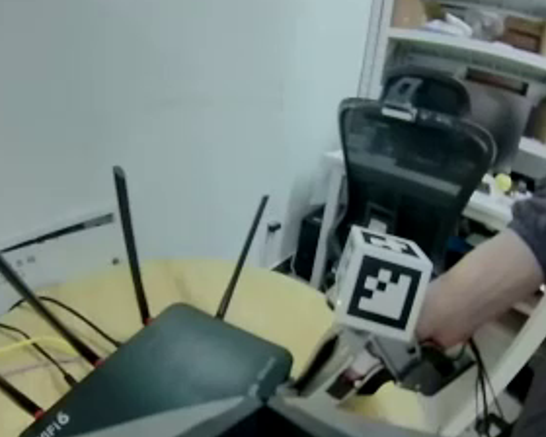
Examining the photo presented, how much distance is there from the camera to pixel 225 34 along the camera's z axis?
1.902 feet

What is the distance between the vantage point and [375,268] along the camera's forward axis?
22.4 centimetres

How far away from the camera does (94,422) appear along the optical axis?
0.19 m

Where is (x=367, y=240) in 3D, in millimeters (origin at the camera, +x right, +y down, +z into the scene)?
(80, 18, 244)

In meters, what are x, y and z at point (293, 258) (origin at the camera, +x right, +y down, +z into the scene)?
(0.118, 0.226, 1.661)

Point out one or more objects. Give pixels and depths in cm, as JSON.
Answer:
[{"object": "router", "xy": [155, 363], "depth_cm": 25.7}]

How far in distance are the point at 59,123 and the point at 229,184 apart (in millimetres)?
405

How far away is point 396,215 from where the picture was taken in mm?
900

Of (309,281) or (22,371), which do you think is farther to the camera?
(309,281)

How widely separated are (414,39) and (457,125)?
1.06 metres

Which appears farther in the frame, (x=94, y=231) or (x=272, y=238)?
(x=272, y=238)

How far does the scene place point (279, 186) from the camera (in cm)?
126.5

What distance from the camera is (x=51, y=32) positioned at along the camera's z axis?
0.33m

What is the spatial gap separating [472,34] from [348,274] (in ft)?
5.86

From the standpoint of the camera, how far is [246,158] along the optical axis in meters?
0.75

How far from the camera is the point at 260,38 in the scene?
2.168 ft

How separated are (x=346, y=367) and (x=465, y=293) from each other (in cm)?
12.3

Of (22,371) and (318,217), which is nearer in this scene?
(22,371)
